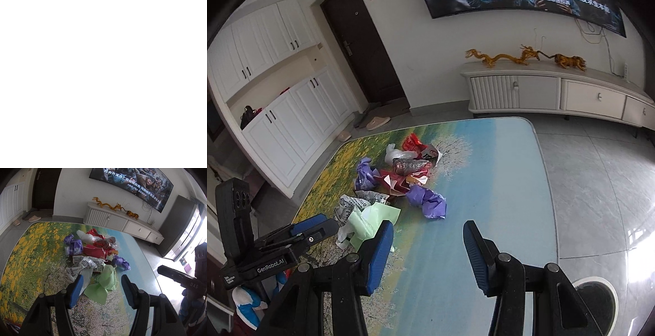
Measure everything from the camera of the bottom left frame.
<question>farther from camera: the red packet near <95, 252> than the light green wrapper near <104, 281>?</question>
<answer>Yes.</answer>
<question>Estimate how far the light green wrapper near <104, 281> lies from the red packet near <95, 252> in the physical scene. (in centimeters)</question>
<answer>Roughly 9.7 centimeters.</answer>
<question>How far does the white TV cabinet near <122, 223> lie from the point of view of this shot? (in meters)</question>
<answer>Roughly 1.154 meters.</answer>
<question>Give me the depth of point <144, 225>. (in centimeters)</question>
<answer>Roughly 123.3 centimeters.</answer>
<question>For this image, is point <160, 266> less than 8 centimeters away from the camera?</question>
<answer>No.</answer>
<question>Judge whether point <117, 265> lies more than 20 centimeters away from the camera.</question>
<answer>Yes.</answer>
